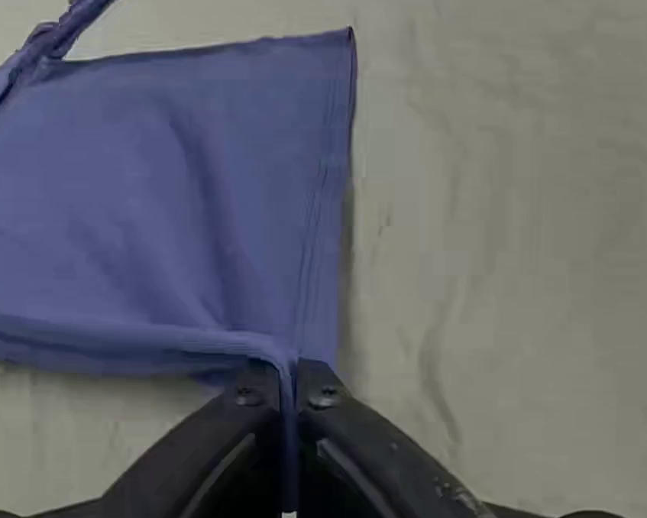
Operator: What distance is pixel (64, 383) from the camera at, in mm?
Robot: Looks like 239 millimetres.
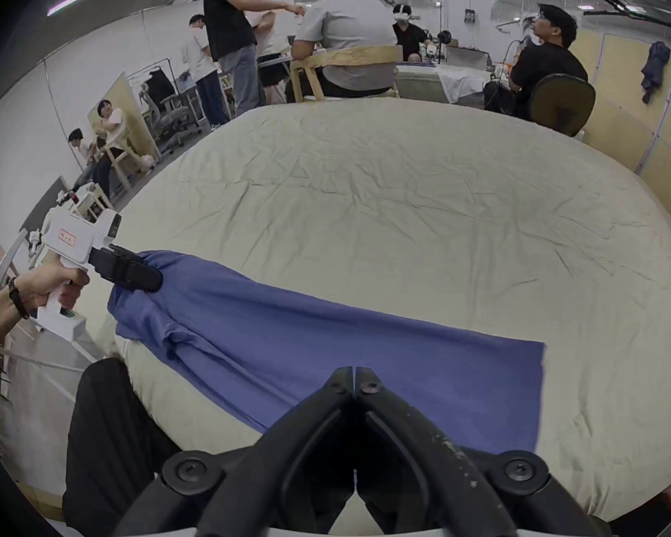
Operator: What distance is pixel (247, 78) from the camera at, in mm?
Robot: Looks like 1148 millimetres.
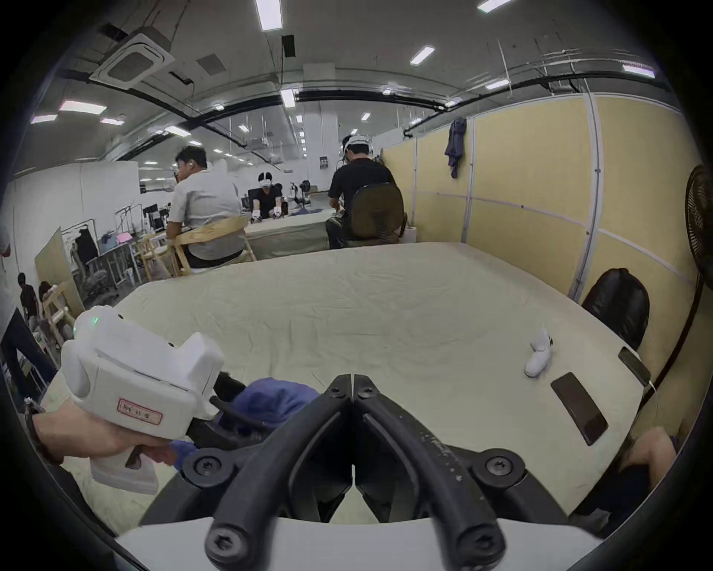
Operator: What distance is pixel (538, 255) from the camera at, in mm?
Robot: Looks like 871 millimetres.
